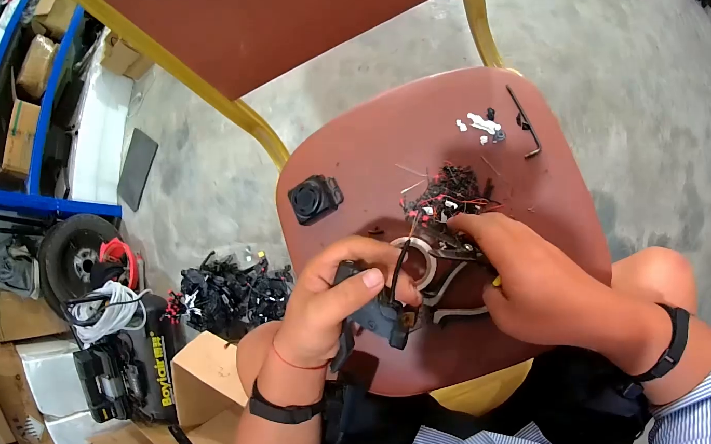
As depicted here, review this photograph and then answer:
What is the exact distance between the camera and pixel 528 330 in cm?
20.6

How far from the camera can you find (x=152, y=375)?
0.873m

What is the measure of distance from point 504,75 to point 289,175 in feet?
1.042

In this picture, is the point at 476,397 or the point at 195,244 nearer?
the point at 476,397

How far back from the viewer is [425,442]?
1.206 feet

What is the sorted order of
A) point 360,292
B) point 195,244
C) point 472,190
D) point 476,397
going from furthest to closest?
point 195,244
point 476,397
point 472,190
point 360,292

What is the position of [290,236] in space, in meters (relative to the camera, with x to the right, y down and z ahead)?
(-0.089, 0.020, 0.433)

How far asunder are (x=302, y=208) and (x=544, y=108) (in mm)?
323

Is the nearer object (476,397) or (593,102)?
(476,397)

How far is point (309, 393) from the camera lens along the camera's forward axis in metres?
0.285

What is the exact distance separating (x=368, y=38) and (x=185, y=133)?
777mm

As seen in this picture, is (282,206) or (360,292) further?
(282,206)

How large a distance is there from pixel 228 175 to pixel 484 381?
92.7 centimetres

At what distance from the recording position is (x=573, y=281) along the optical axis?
19.5cm

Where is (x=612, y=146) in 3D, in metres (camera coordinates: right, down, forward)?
(0.705, -0.196, 0.651)

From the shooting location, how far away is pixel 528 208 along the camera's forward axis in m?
0.324

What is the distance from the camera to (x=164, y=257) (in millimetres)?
1125

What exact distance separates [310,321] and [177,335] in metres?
1.247

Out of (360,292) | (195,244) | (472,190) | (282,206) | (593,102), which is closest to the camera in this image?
(360,292)

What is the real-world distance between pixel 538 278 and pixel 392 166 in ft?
0.753

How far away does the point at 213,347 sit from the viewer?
0.759 metres

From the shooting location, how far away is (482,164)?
346mm

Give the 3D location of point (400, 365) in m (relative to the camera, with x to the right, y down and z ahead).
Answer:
(0.050, 0.175, 0.358)
